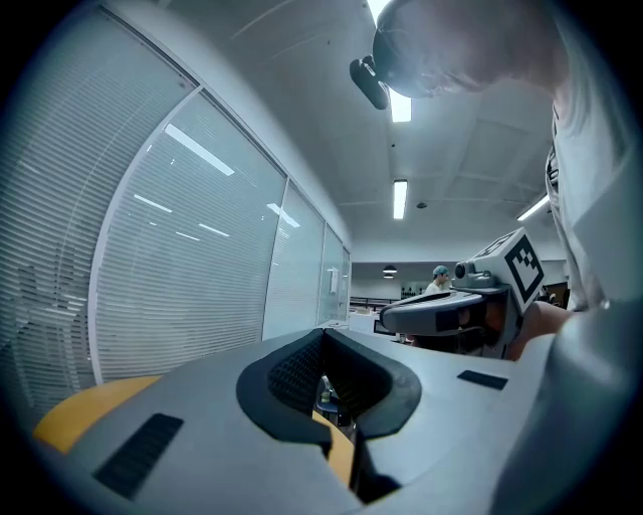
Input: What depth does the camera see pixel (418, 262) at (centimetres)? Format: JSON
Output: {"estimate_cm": 381.7}
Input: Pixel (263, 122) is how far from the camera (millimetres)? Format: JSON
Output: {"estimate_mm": 1167}
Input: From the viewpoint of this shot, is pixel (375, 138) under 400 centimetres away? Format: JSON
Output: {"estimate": true}
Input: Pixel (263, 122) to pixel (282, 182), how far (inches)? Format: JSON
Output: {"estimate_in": 26.4}
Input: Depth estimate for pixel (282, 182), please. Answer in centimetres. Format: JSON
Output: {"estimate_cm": 151.8}
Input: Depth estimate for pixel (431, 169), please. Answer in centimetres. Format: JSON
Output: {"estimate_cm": 254.0}
